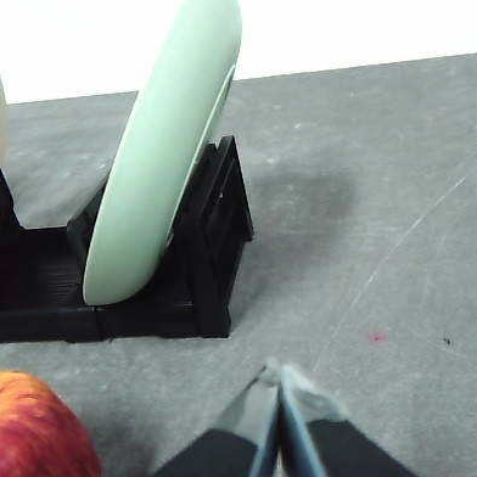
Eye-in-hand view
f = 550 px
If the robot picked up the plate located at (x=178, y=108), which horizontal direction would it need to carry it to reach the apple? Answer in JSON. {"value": "left"}
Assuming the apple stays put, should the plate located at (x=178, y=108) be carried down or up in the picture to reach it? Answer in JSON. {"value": "down"}
